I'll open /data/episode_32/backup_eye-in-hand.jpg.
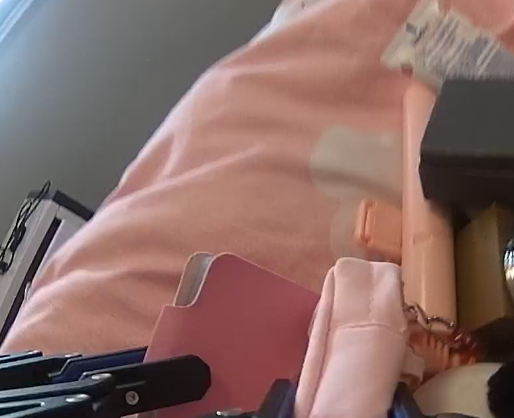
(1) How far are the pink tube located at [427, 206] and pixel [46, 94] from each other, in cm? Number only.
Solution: 128.0
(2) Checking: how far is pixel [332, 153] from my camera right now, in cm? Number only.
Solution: 30.0
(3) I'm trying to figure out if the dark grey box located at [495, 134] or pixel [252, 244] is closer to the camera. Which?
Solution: dark grey box located at [495, 134]
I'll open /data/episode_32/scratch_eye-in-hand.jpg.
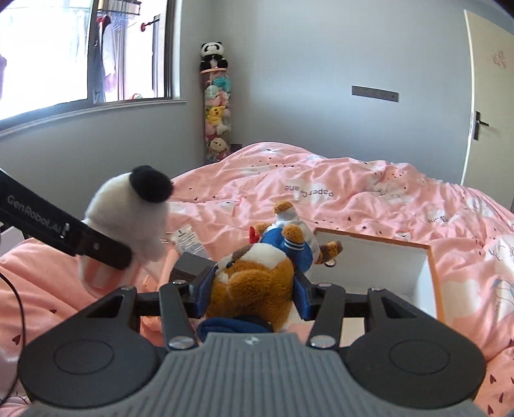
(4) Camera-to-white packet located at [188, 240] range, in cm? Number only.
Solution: 47.2
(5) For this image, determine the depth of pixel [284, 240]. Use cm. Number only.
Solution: 14.8
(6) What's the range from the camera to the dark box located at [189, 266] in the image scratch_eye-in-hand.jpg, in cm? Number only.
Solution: 39.0
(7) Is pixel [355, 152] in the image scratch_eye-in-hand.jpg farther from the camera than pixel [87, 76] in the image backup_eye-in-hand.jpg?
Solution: yes
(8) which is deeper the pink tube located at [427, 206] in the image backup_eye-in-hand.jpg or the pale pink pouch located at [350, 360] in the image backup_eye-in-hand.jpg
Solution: pink tube
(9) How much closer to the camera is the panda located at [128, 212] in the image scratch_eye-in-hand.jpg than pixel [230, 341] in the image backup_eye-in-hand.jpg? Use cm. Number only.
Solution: 3.9
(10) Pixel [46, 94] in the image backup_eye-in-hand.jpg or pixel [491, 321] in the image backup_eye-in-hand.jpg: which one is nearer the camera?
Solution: pixel [491, 321] in the image backup_eye-in-hand.jpg
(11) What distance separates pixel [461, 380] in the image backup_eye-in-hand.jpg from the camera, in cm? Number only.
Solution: 18.5
